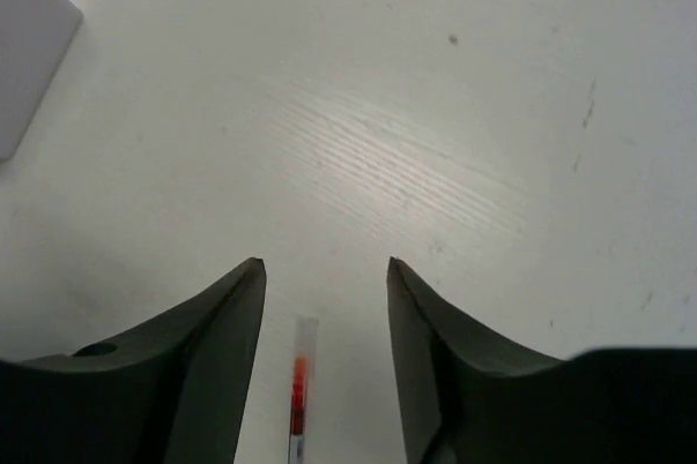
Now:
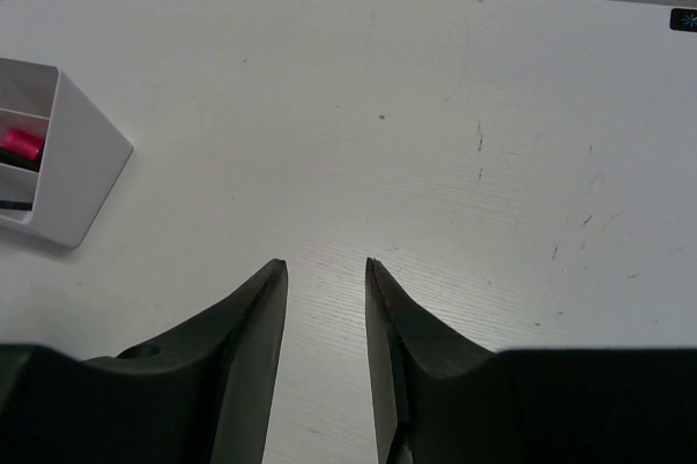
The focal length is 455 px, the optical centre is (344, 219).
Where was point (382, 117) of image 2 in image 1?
[452, 39]
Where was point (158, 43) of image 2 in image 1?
out of view
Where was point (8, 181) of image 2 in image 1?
out of view
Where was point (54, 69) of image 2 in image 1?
out of view
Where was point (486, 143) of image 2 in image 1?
[595, 117]
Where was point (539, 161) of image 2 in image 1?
[664, 162]
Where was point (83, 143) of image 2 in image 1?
out of view
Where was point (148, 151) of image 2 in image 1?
[105, 26]
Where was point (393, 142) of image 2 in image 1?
[462, 86]
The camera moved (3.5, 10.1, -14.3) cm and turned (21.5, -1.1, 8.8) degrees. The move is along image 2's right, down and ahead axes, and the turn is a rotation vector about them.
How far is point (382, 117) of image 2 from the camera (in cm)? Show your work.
Same point in image 1: (452, 39)
Lens distortion: small
Corrected for the turn = (452, 39) rotated by (-21.5, 1.1, -8.8) degrees = (439, 204)
Parallax in y = 204 − 117 = 87 px
Pixels from centre = 204 − 219 = -15 px
Depth = (focal length × move down − pixels from centre × move ahead) / parallax = (455 × 10.1 − (-15) × (-14.3)) / 87 = (4595.5 − 214.5) / 87 = 4381 / 87 = 50.4 cm
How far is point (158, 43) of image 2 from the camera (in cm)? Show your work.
Same point in image 1: out of view, so can't triangulate
Depth by eye ≈ 63.3 cm
